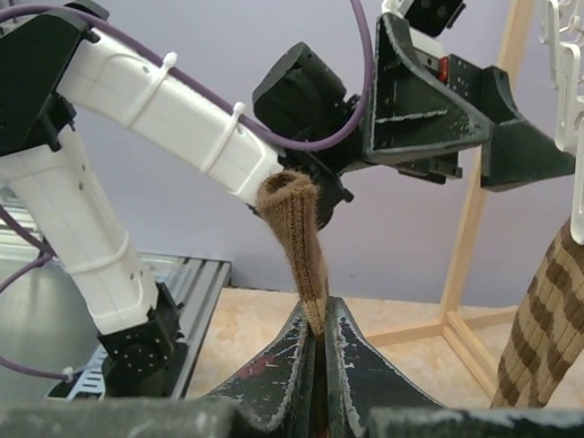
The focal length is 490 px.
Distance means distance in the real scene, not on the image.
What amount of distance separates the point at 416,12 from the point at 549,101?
39.6cm

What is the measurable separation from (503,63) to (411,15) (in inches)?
8.15

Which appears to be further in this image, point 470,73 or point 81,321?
point 81,321

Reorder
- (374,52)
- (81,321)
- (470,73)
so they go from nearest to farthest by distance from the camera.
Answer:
(374,52), (470,73), (81,321)

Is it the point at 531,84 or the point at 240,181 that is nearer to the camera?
the point at 240,181

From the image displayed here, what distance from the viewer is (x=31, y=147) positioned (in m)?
0.397

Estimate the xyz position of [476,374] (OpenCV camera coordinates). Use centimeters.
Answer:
(25.1, 21.2, 63.6)

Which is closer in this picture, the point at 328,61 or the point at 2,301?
the point at 328,61

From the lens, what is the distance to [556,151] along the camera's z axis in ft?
1.062

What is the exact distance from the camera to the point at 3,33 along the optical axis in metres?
0.356

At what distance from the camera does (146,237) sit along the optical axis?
0.848 meters

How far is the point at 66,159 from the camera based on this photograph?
0.415 meters

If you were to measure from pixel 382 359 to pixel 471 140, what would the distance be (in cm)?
21.1

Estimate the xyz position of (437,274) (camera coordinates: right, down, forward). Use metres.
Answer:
(0.252, 0.096, 0.822)

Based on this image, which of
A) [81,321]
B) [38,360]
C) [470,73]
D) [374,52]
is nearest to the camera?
[374,52]

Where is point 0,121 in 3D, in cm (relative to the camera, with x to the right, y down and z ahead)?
(-21.0, -7.0, 37.7)

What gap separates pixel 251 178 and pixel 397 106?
0.478 ft

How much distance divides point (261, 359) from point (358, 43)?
630 mm

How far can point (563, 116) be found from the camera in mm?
248

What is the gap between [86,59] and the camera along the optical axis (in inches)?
14.62

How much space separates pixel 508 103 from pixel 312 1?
1.189ft

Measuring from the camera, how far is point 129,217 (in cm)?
83.1

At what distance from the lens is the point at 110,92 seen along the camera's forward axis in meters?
0.385
